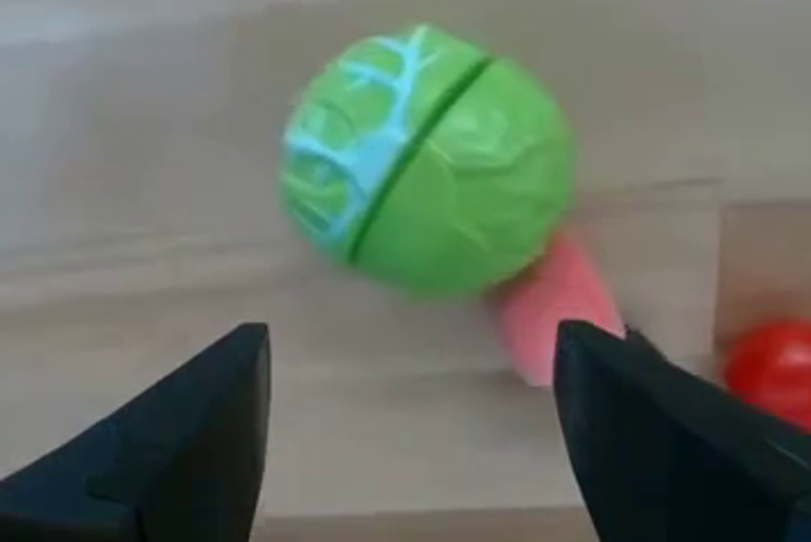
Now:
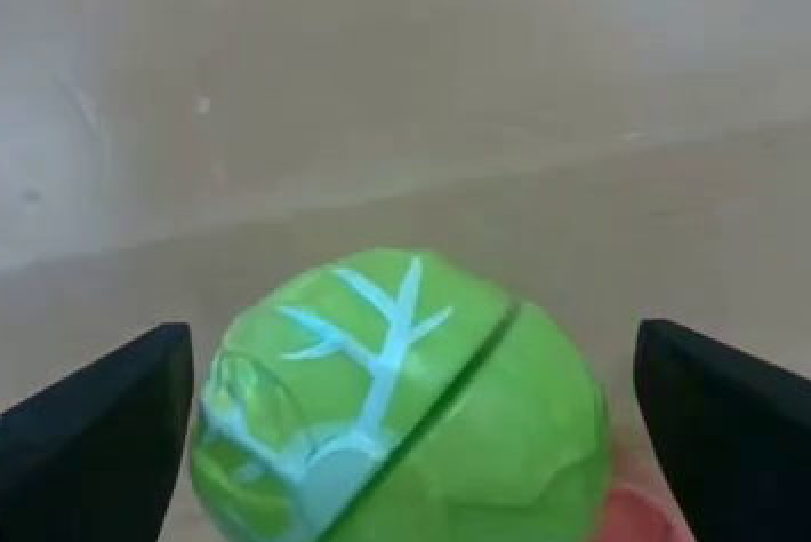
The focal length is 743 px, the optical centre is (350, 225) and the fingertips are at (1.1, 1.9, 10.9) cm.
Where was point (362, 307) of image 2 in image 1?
[386, 51]
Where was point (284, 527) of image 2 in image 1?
[345, 202]
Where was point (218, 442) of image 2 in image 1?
[298, 160]
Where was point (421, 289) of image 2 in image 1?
[424, 38]
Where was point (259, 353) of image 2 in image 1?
[323, 94]
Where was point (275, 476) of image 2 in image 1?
[337, 168]
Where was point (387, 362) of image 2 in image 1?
[404, 81]
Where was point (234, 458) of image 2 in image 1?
[309, 168]
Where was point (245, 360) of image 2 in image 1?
[314, 103]
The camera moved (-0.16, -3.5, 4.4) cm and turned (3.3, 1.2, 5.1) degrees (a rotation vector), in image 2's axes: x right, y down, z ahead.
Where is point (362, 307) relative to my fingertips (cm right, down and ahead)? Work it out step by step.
In image 1: (386, 51)
Lens distortion: small
Without the rotation = (386, 51) rotated by (-3.3, -1.2, -5.1) degrees = (357, 94)
Shift in y = 94 − 307 = -213 px
Pixels from centre = 94 − 225 = -131 px
Depth = (focal length × move down − pixels from centre × move ahead) / shift = (743 × (-3.5) − (-131) × 4.4) / (-213) = (-2600.5 − (-576.4)) / (-213) = -2024.1 / (-213) = 9.5 cm
Right of the camera = (x − centre x) × depth / focal length = (362 − 350) × 9.5 / 743 = 0.2 cm
Down from the camera = (y − centre y) × depth / focal length = (307 − 225) × 9.5 / 743 = 1.0 cm
From the fingertips = (right, down, depth) − fingertips = (0.2, 1.0, 9.5) − (1.1, 1.9, 10.9) = (-0.9, -0.9, -1.4) cm
Would closing now pinch that exact spot? maybe
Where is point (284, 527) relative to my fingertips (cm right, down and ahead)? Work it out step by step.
In image 1: (345, 202)
Lens distortion: small
Without the rotation = (345, 202) rotated by (-3.3, -1.2, -5.1) degrees = (329, 246)
Shift in y = 246 − 527 = -281 px
Pixels from centre = 246 − 225 = 21 px
Depth = (focal length × move down − pixels from centre × move ahead) / shift = (743 × (-3.5) − 21 × 4.4) / (-281) = (-2600.5 − 92.4) / (-281) = -2692.9 / (-281) = 9.6 cm
Right of the camera = (x − centre x) × depth / focal length = (284 − 350) × 9.6 / 743 = -0.9 cm
Down from the camera = (y − centre y) × depth / focal length = (527 − 225) × 9.6 / 743 = 3.9 cm
From the fingertips = (right, down, depth) − fingertips = (-0.9, 3.9, 9.6) − (1.1, 1.9, 10.9) = (-2.0, 2.0, -1.3) cm
Would closing now pinch that exact spot? maybe
